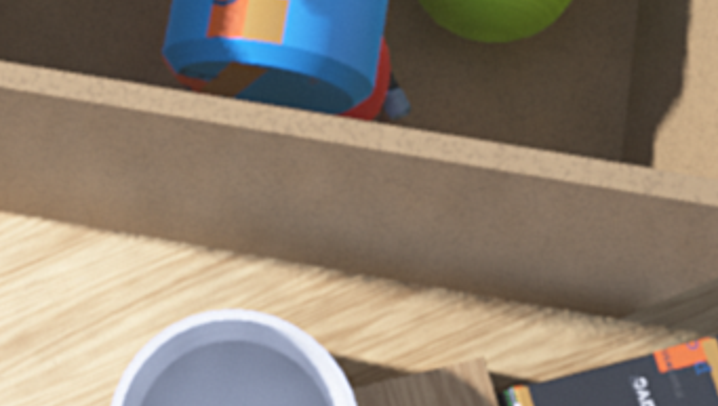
The depth of the spot at pixel [546, 306] is 60.0 centimetres.
Between the spot at pixel [674, 310] and the spot at pixel [196, 85], the one that comes first in depth is the spot at pixel [196, 85].
Checking the spot at pixel [430, 125] against the spot at pixel [630, 268], the farther from the camera turns out to be the spot at pixel [430, 125].
Seen from the camera, the spot at pixel [222, 364] lies at a depth of 58.3 centimetres.
From where the picture was taken, the spot at pixel [41, 196] is about 54.0 centimetres away.
Taking depth into account, the spot at pixel [430, 125] and the spot at pixel [222, 364] are 13.4 centimetres apart.
